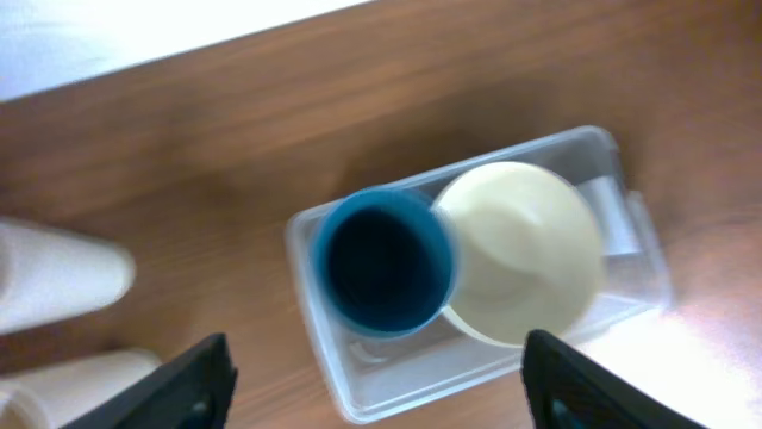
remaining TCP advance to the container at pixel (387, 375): 227 millimeters
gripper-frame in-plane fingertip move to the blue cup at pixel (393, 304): 9 millimeters right; 111 millimeters down
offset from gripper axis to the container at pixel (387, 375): 6 millimeters right; 266 millimeters down
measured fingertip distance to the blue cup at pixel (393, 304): 191 millimeters
